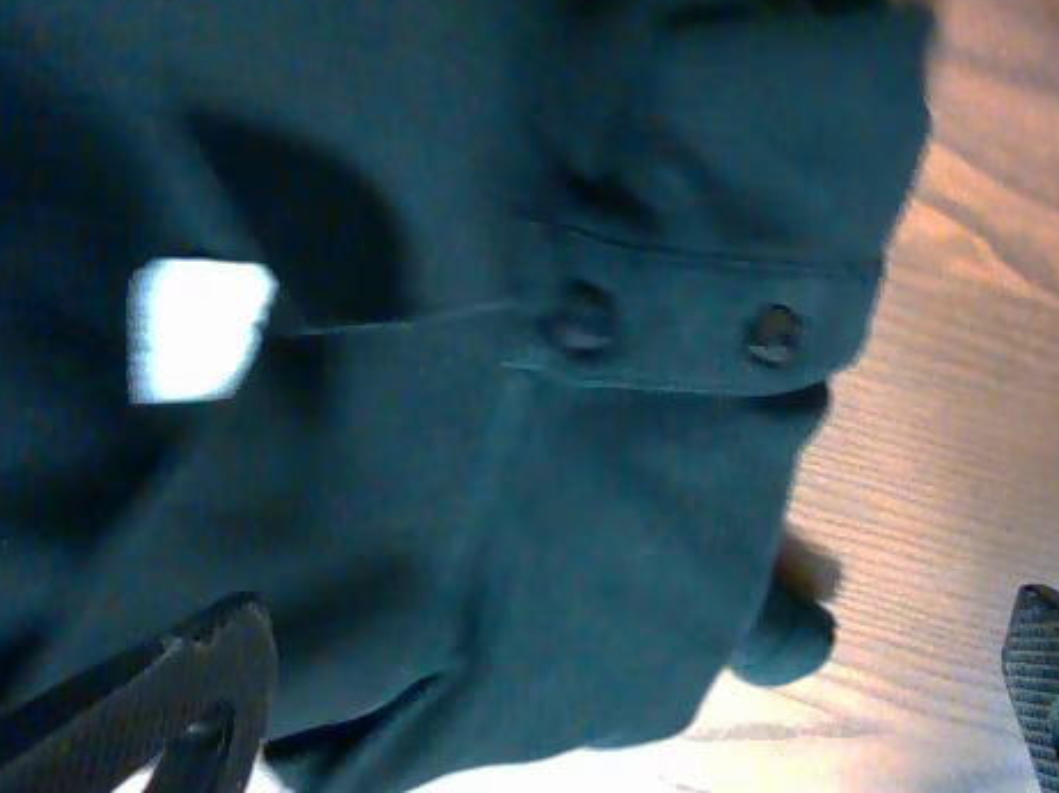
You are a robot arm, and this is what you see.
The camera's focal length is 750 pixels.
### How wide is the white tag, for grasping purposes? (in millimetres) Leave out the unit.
37

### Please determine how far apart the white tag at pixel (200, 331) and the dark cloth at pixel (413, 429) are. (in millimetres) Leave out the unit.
63

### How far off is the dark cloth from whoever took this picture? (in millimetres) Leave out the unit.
208

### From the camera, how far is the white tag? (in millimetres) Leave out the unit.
202

